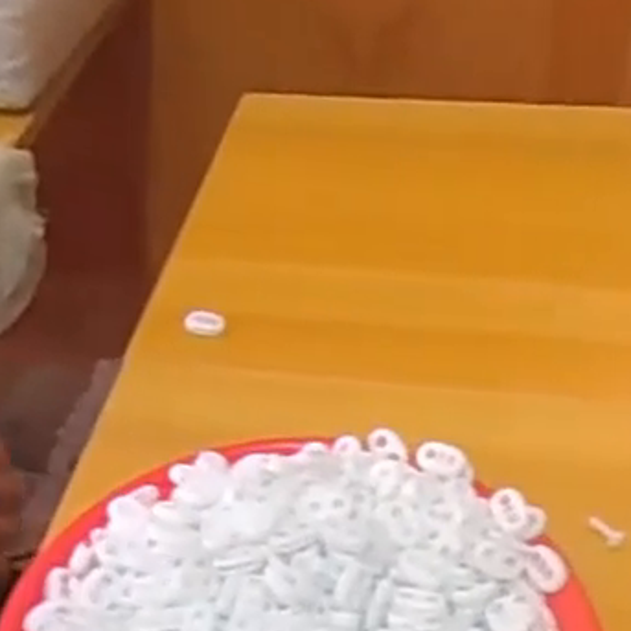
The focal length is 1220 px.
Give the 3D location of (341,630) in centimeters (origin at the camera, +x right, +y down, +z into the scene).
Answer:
(1.1, 12.7, 48.4)

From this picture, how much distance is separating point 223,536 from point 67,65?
0.508m

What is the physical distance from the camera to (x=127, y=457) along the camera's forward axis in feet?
1.981

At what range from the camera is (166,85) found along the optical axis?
1.102m

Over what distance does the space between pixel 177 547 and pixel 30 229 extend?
0.383 meters

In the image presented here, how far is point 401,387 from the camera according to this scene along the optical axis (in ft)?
2.163

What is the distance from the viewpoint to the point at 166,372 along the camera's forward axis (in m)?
0.646

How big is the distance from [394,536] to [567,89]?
60.0 centimetres

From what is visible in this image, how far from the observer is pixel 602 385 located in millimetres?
641

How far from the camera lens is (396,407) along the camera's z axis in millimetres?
649

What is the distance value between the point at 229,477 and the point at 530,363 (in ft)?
0.681

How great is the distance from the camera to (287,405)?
0.646 meters

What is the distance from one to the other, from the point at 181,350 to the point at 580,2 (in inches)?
19.53

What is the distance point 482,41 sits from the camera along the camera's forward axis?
1016 millimetres

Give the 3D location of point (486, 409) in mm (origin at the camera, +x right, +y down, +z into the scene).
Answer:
(89, 50, 645)

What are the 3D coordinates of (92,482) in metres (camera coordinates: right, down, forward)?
(-0.109, 0.082, 0.585)

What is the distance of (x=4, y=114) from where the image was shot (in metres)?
0.840
